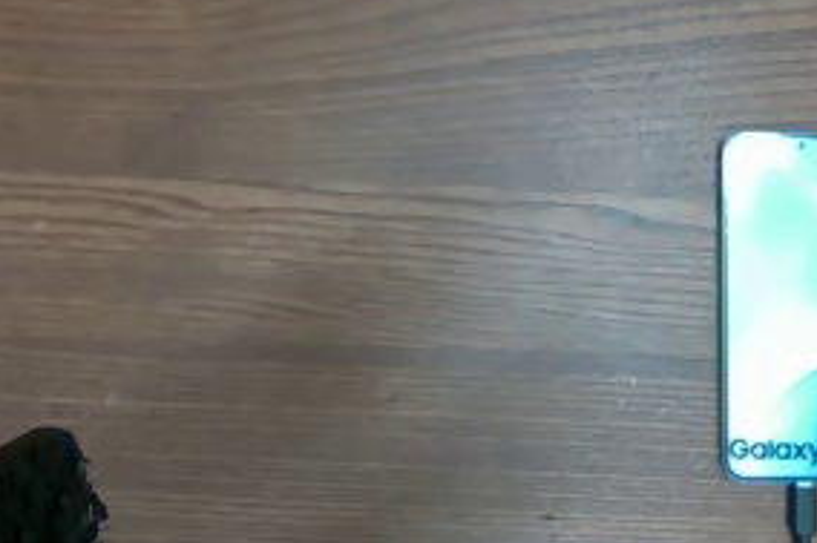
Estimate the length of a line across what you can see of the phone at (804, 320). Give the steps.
True size ≈ 15.8 cm
Edges: (804, 133), (804, 478)
Apparent size = 478 - 133 = 345 px
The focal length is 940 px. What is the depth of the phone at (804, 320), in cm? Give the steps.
Distance from the camera = focal length · true size / apparent size = 940 · 15.8 / 345 = 43.0 cm
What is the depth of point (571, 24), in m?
0.45
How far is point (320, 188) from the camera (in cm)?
42.9
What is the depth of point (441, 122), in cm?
43.9
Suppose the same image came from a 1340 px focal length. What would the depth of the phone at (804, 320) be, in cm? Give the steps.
Distance from the camera = focal length · true size / apparent size = 1340 · 15.8 / 345 = 61.4 cm
